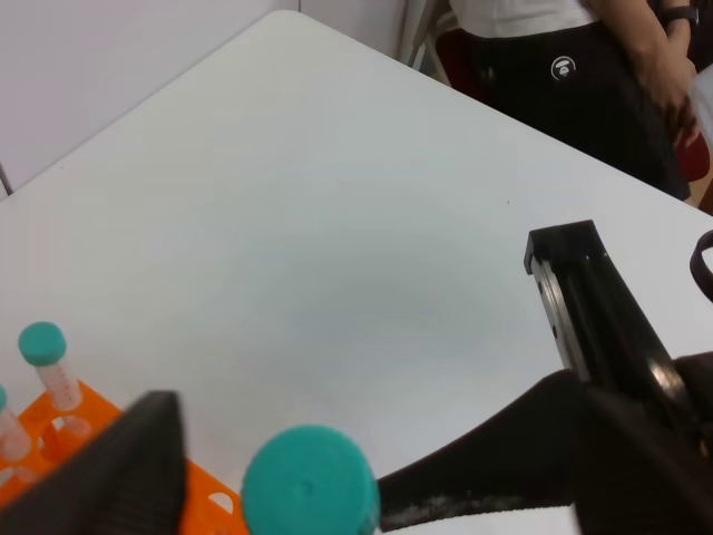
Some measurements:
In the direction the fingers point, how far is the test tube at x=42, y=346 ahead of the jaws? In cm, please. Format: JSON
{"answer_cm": 19.0}
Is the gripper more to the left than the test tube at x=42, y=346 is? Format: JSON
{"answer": false}
